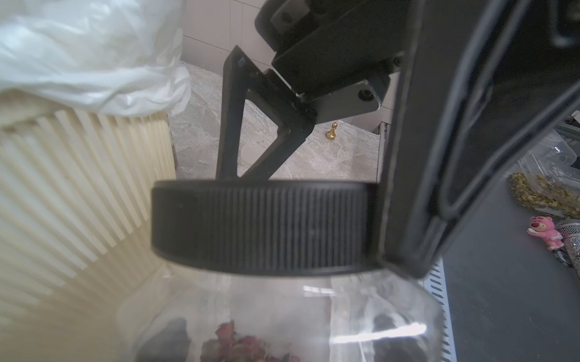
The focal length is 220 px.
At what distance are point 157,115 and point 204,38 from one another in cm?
70.3

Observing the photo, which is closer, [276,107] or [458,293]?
[276,107]

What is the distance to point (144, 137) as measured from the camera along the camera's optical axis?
0.127 m

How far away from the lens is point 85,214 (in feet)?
0.375

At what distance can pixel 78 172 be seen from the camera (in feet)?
0.324

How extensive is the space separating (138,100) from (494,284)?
563mm

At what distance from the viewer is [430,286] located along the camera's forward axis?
371 mm

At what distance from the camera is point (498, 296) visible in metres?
0.387

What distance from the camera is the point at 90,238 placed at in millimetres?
124

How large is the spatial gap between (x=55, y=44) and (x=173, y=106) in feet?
0.214

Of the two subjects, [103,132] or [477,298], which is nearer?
[103,132]

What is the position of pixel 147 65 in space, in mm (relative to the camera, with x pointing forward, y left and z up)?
(94, 61, 46)

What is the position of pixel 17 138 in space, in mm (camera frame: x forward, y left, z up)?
(75, 96, 14)

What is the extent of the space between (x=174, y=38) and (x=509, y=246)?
64.9cm

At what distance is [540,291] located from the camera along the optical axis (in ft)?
1.352

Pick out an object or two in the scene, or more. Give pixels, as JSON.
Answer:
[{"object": "black-lidded jar", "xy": [281, 312]}, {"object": "lid", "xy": [264, 225]}, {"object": "tea", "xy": [245, 359]}]

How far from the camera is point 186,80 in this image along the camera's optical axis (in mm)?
130

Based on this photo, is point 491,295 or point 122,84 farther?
point 491,295
